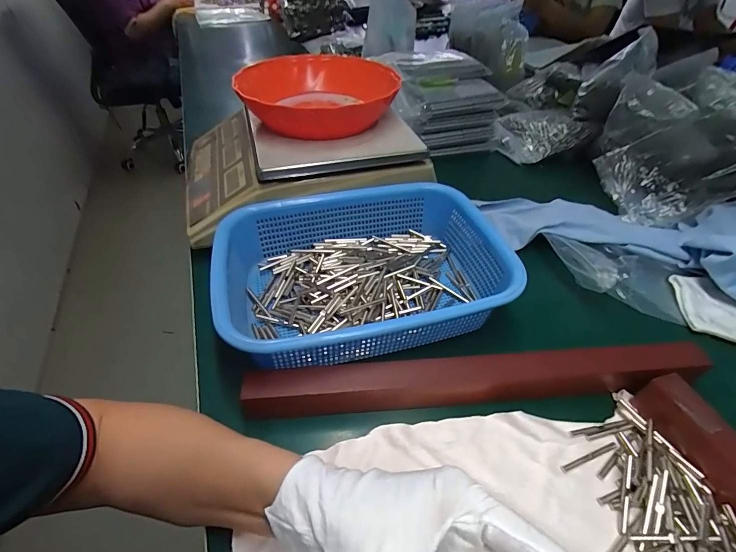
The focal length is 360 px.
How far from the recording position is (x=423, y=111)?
1.922 feet

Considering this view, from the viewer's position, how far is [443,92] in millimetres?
607

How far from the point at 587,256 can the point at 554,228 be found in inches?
2.30

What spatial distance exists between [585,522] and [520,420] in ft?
0.251

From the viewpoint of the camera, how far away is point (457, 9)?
0.798 m

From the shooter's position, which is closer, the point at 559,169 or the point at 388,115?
the point at 388,115

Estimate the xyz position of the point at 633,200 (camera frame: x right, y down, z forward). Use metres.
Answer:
(0.375, -0.107, 0.514)

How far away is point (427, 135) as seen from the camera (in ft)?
2.009

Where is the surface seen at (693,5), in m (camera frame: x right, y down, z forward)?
(1.570, -1.304, 1.756)

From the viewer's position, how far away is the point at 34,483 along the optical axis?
8.41 inches

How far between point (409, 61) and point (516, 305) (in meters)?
0.463

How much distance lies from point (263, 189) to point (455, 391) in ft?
0.965

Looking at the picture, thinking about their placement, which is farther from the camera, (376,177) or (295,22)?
(295,22)

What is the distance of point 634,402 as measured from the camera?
1.038 ft

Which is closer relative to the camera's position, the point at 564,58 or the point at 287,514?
the point at 287,514

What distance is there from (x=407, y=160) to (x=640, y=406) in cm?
34.0

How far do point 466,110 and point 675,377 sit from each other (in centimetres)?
48.6

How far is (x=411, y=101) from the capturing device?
0.599 metres

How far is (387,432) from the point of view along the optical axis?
302 millimetres

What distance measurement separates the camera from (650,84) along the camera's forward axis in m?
0.541

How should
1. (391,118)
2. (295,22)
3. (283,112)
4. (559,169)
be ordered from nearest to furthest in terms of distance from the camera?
1. (283,112)
2. (391,118)
3. (559,169)
4. (295,22)

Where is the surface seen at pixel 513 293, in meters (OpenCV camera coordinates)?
(0.129, 0.015, 0.322)

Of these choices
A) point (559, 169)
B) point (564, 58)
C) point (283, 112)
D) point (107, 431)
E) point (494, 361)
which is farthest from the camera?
point (564, 58)
